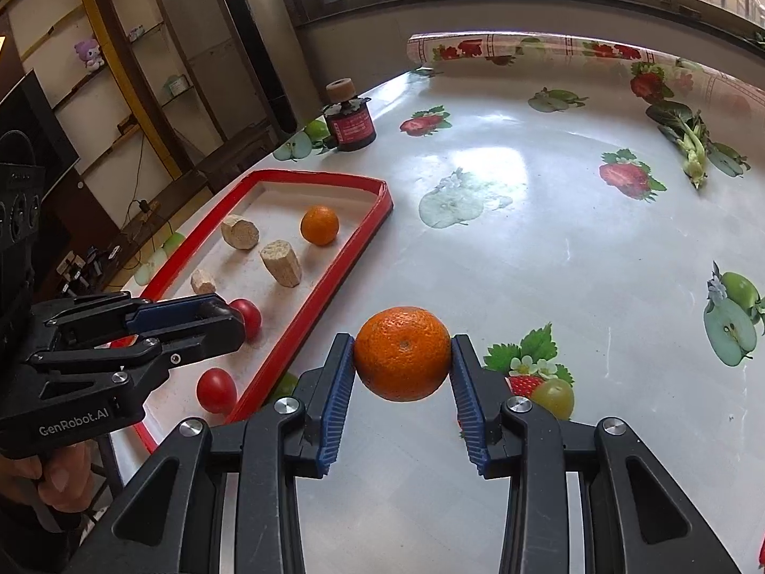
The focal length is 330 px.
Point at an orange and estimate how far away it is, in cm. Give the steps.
Pixel: (401, 354)
Edges: (354, 354), (450, 354)
Apparent size = 450 - 354 = 96 px
Actual size: about 3.4 cm
Distance from the camera = focal length * actual size / apparent size = 330 * 3.4 / 96 = 11.7 cm
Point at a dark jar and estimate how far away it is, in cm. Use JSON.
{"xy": [348, 121], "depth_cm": 38.1}
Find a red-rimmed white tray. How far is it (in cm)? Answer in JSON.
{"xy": [274, 200], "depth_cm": 36.6}
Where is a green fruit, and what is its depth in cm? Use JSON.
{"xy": [555, 395], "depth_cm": 14.7}
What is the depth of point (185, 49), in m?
1.348
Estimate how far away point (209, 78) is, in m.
1.555
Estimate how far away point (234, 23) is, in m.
1.318
